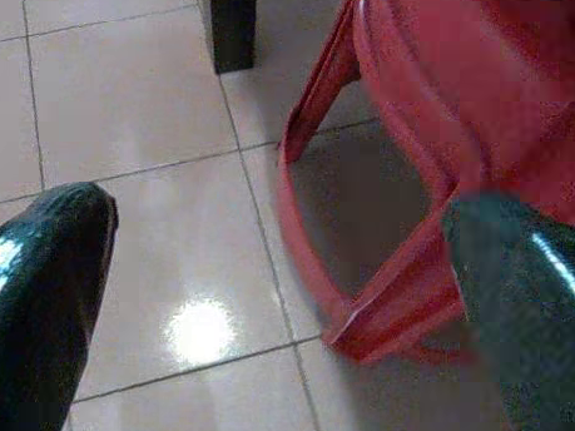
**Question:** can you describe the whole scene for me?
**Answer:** a red object with strap-like loops takes up the upper right, resting over a glossy, light tiled floor with dark grout lines. the bottom of a dark, squared post, probably a furniture leg, is at the top, and a bright light reflects off the tiles. two dark, shiny gripper fingers come in from the left and right edges.

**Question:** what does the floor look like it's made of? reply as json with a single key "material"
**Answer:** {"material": "ceramic tile"}

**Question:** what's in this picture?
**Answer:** it shows a red item with strap-like loops on a shiny pale tiled floor, seen between two dark gripper fingers.

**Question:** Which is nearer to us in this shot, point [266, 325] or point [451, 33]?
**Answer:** Point [451, 33].

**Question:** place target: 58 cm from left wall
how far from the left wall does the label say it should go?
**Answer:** the label says it should go 58 cm from the left wall.

